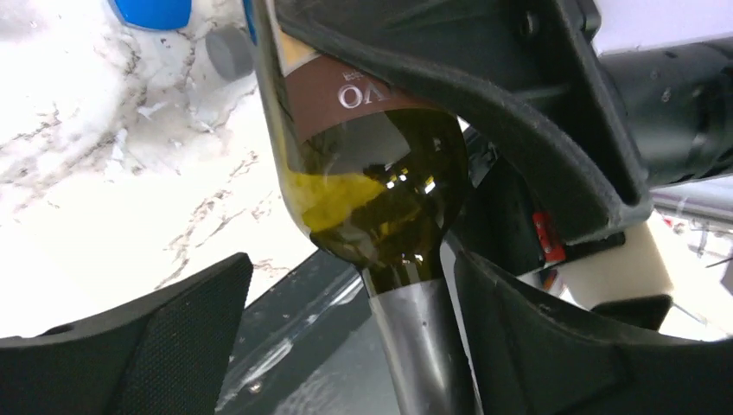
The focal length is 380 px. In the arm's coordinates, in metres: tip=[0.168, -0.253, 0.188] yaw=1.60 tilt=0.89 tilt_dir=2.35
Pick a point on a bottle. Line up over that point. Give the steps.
Bottle: pixel (370, 146)
Where the gripper would land: (351, 259)
Gap right in the image ≈ -0.012 m, ignoring height (the point only appears right of the landing spot because of the viewpoint)
Gap up in the image ≈ 0.047 m
Image right, in the arm's axes = (cos(yaw), sin(yaw)) = (cos(1.60), sin(1.60)) = (-0.029, 1.000)
Image up, in the arm's axes = (-sin(yaw), cos(yaw)) = (-1.000, -0.029)
Move = gap right × image right + gap up × image up = -0.012 × (-0.029, 1.000) + 0.047 × (-1.000, -0.029) = (-0.047, -0.013) m
Goal = tip + move = (0.168, -0.253) + (-0.047, -0.013) = (0.121, -0.266) m
Length of the move = √((-0.047)² + (-0.013)²) = 0.049 m
Lined up already (within 0.02 m)? 0.049 ≥ 0.02, so no
